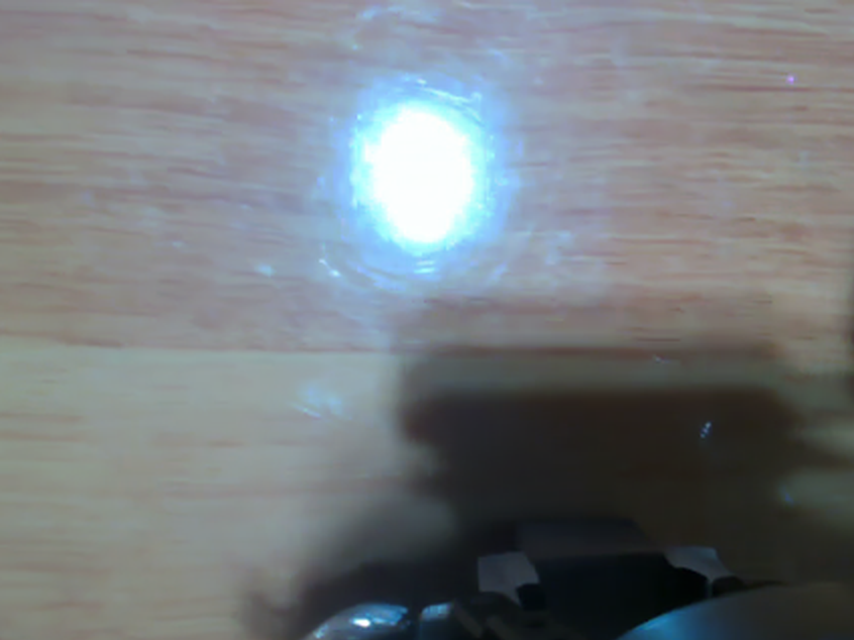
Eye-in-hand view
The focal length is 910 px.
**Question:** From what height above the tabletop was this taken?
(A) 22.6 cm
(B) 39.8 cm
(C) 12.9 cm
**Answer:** (A) 22.6 cm

